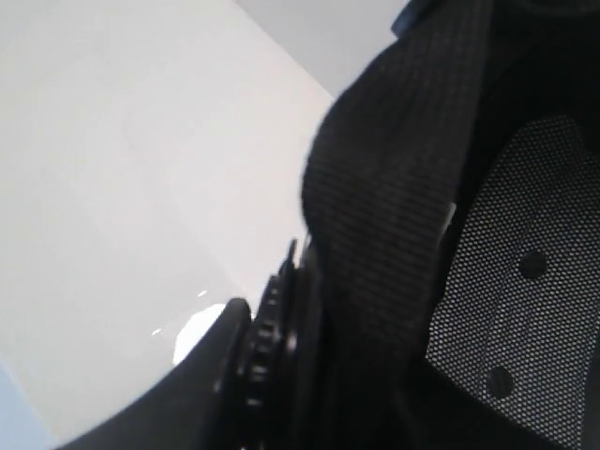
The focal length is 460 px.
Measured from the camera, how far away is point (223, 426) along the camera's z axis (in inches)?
2.88

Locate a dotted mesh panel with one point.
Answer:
(524, 282)

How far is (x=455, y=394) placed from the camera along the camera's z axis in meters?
0.074

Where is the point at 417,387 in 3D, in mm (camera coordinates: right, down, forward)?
(19, 29, 75)

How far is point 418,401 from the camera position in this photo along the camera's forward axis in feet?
0.232

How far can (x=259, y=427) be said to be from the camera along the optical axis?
9.5 cm

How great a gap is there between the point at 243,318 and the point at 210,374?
2.3 cm

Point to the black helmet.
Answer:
(394,187)

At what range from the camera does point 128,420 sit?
6.7 cm

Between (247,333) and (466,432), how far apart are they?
0.049 metres

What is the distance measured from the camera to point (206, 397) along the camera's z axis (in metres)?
0.073

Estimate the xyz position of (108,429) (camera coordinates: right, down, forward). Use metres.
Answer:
(-0.026, 0.031, 0.065)

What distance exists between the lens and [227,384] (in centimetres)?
7.9

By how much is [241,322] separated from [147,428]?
3.8 centimetres

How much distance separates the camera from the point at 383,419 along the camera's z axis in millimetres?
71
